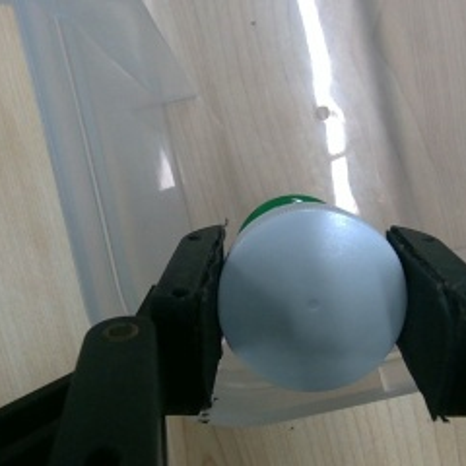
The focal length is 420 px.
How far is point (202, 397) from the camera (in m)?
0.077
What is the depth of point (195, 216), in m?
0.190
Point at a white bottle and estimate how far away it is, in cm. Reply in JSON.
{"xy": [309, 296], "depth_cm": 8.6}
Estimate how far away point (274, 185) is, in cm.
18.8
